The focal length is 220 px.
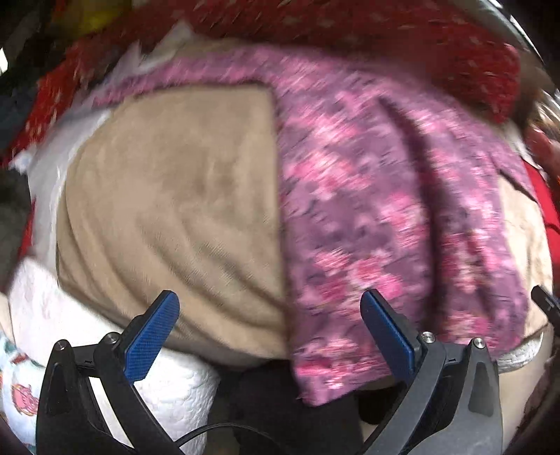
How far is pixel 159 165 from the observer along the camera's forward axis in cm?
19.5

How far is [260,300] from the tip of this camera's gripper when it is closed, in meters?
0.04

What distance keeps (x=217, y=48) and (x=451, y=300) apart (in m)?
0.57

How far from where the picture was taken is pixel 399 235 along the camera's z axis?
16.4 centimetres

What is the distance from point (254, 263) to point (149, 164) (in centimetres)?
15.5

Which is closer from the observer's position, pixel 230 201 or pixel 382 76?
pixel 230 201

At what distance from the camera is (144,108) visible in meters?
0.24

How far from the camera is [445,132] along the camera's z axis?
0.584 feet

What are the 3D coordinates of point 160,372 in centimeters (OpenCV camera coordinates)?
(-11.6, 14.7, 16.6)

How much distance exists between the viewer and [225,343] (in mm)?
157

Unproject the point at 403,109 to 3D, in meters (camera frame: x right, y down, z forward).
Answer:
(0.162, -0.151, 0.201)

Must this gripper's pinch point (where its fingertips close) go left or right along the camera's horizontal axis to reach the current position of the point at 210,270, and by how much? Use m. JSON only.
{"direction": "left", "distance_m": 0.048}

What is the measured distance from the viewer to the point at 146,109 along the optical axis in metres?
0.24

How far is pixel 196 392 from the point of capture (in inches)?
6.84

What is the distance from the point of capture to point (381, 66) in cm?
29.6

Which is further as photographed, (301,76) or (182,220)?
(301,76)

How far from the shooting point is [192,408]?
0.16 metres

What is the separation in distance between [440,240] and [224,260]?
18.8 centimetres

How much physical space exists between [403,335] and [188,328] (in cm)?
16.0

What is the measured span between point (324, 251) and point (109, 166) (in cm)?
25.4

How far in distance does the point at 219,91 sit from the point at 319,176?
19.4cm

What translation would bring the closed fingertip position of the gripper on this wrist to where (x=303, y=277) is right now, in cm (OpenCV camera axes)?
(2.3, -0.1, 2.3)

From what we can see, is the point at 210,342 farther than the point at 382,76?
No

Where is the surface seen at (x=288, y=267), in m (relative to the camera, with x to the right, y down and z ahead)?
(0.012, 0.027, 0.156)

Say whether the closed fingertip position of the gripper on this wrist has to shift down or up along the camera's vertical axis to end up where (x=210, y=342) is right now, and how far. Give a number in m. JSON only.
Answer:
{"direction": "down", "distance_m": 0.061}
